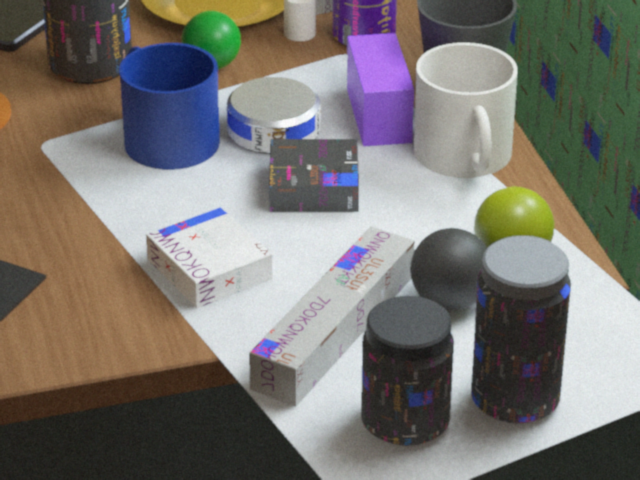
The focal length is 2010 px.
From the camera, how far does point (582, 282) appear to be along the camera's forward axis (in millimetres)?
1658

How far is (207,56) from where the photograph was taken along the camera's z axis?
179.9cm

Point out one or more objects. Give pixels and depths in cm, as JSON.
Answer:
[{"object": "mug", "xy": [461, 118], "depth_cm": 174.6}]

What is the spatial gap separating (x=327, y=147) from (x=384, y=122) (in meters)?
0.069

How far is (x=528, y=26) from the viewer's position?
2681 millimetres

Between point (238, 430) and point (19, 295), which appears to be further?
point (238, 430)

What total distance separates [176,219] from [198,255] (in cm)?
9.6

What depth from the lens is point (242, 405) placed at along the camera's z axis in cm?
247.7

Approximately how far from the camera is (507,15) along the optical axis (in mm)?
1862

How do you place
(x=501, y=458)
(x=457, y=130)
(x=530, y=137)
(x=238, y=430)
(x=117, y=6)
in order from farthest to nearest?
(x=530, y=137) > (x=238, y=430) > (x=117, y=6) > (x=457, y=130) > (x=501, y=458)

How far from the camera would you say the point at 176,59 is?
5.976 ft

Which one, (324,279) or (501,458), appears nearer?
(501,458)

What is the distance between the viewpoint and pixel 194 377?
5.184ft

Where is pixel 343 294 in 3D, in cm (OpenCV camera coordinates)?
(1.8, 4.3, 158.1)

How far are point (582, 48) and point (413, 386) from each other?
1.136 meters

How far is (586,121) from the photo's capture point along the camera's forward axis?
2529mm

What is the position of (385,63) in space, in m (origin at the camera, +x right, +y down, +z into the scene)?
(0.060, -0.161, 1.830)
